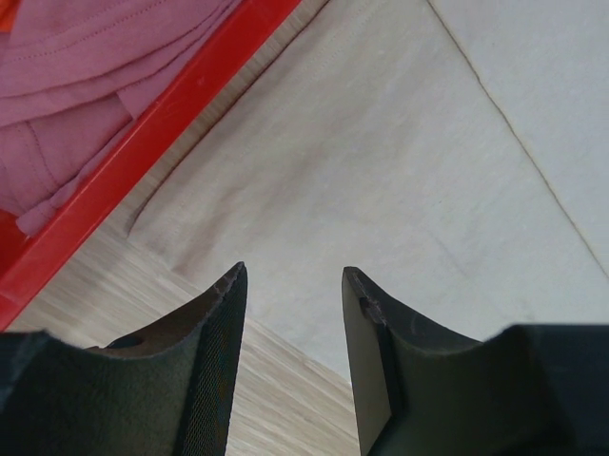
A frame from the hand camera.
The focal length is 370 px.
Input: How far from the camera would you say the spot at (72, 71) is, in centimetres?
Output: 16.3 cm
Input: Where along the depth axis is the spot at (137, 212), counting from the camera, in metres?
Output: 0.215 m
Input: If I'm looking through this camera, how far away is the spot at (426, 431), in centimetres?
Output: 6.4 cm
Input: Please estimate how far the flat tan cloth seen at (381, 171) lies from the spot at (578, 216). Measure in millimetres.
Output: 179 mm
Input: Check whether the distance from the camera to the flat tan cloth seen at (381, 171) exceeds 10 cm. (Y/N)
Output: Y
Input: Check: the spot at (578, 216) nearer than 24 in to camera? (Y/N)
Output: Y
